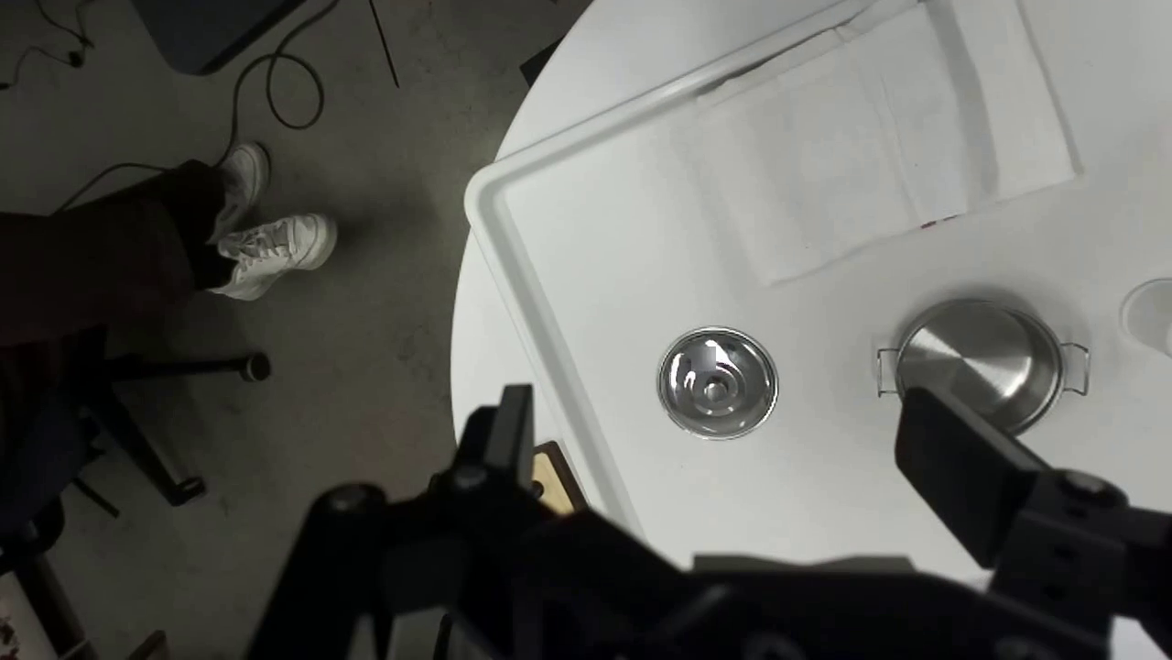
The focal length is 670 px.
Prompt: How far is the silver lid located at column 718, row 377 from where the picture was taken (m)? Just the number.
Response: 0.535

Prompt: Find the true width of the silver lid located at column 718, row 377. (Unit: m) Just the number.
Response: 0.093

